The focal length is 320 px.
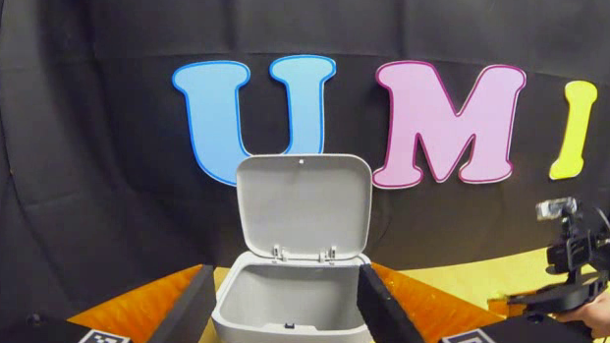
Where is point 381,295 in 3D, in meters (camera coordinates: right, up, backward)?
(0.032, -0.059, -0.119)

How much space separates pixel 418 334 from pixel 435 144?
2.050 ft

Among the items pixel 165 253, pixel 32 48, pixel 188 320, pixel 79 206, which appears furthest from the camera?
pixel 165 253

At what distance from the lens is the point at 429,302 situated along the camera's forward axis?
0.107 m

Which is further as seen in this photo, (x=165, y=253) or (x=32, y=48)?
(x=165, y=253)

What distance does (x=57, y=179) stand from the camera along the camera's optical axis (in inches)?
23.62

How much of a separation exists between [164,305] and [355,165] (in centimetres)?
35.8

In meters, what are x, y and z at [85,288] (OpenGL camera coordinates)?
(-0.604, -0.402, -0.678)

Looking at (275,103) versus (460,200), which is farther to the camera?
(460,200)

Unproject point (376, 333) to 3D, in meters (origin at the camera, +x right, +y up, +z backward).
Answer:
(0.030, -0.077, -0.112)

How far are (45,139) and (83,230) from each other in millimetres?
290

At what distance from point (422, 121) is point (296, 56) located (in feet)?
1.001

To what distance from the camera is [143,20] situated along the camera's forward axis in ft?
1.798

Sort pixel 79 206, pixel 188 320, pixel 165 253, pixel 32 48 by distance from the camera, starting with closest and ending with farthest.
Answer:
pixel 188 320, pixel 32 48, pixel 79 206, pixel 165 253

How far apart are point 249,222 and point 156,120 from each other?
359mm

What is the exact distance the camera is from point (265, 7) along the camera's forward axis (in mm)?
550

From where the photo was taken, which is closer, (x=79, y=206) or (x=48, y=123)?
(x=48, y=123)

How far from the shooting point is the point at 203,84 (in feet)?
1.986

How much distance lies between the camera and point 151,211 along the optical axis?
2.409 feet

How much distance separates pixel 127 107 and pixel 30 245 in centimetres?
48.6

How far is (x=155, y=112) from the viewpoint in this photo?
0.631 meters

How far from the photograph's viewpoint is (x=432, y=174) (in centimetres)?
68.2

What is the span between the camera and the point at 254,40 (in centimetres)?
57.6
